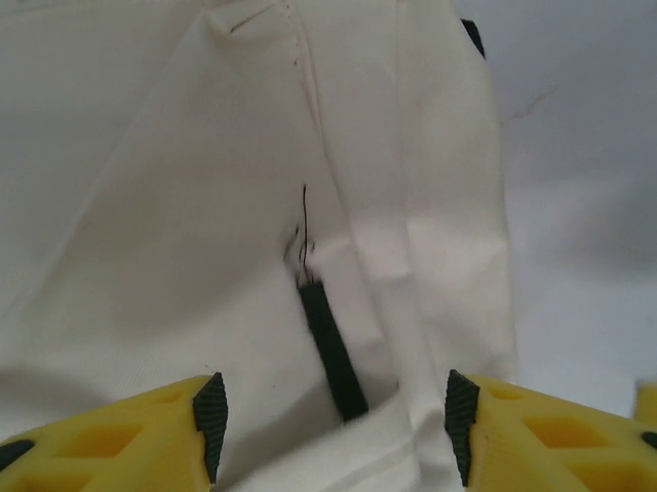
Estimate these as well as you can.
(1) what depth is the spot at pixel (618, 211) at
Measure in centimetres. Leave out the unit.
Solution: 21.1
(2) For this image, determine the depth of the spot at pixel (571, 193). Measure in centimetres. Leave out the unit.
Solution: 20.7
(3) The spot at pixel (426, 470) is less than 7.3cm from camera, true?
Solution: No
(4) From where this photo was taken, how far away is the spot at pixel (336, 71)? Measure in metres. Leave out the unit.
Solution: 0.160
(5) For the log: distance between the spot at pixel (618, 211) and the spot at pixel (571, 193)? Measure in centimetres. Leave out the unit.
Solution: 2.9
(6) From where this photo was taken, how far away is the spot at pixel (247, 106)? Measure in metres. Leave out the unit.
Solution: 0.147
